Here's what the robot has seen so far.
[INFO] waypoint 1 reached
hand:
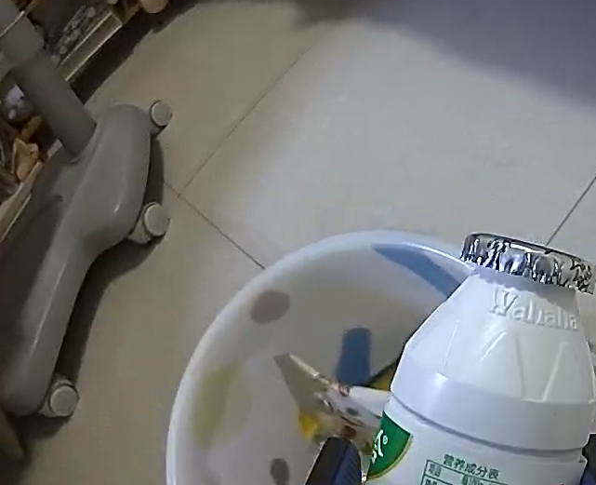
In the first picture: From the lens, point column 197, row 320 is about 77.2 centimetres away.
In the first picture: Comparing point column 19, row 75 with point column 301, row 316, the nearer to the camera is point column 301, row 316.
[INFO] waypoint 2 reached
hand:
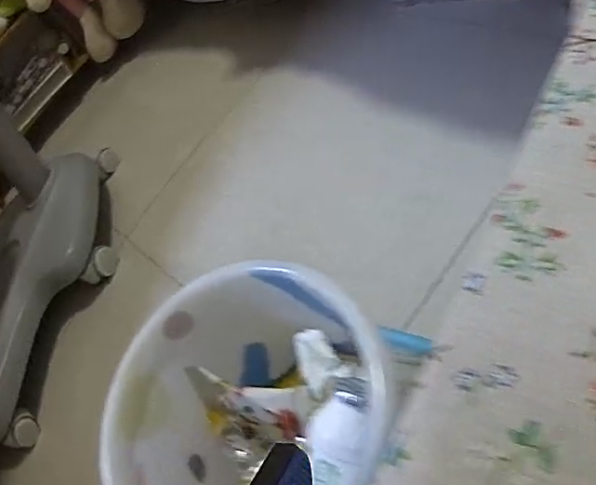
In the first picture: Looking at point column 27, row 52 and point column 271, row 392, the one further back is point column 27, row 52.
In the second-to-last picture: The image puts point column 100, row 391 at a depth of 83.2 centimetres.
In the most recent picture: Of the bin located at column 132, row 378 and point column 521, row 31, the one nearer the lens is the bin located at column 132, row 378.
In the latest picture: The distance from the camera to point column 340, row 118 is 86.8 centimetres.
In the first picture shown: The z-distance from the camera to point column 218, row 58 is 114.7 centimetres.
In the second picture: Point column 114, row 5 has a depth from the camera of 138.3 centimetres.
